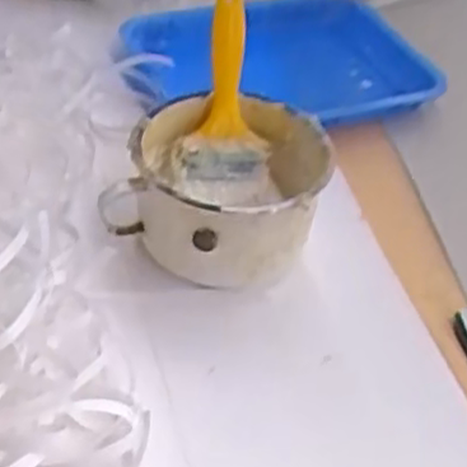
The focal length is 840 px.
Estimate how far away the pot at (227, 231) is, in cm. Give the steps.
Endpoints: (128, 144), (313, 219)
Real size ≈ 15.4 cm
Size in pixels = √((313 - 128)² + (219 - 144)²) = 200 px
Depth = focal length × real size / size in pixels = 840 × 15.4 / 200 = 64.7 cm
